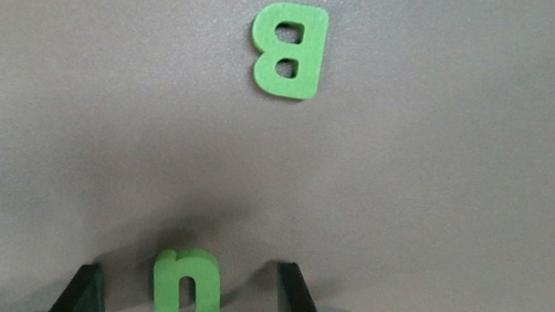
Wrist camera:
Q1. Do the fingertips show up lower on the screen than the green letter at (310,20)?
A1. yes

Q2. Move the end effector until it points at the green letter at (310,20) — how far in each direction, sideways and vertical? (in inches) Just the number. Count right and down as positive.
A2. [1.6, -3.8]

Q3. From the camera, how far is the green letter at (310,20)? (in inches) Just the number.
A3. 5.6

